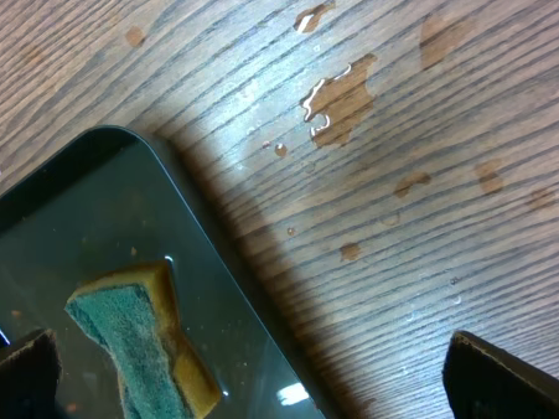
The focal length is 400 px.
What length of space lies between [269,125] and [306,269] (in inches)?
3.11

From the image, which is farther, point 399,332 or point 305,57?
point 399,332

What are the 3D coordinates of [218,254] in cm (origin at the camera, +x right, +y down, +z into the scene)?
(-3.1, 2.3, 20.4)

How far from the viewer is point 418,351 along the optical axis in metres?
0.23

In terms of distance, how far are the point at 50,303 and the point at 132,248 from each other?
72mm

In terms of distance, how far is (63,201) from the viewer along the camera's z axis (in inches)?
8.79

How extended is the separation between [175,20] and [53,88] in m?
0.08

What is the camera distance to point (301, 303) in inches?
8.86

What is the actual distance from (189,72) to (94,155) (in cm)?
6.6

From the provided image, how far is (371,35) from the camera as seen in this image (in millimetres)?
187

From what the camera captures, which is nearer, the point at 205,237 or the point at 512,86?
the point at 512,86

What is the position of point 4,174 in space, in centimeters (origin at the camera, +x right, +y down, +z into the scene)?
(-16.4, -2.1, 22.6)

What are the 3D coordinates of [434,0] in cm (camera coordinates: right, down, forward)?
(6.8, -9.2, 18.1)

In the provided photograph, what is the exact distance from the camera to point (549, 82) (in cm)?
18.4

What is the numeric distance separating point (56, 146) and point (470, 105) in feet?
0.71

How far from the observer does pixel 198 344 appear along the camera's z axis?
237 millimetres

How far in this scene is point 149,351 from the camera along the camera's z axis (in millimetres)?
213

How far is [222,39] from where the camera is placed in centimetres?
19.4

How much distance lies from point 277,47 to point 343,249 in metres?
0.11

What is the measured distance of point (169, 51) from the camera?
198 mm
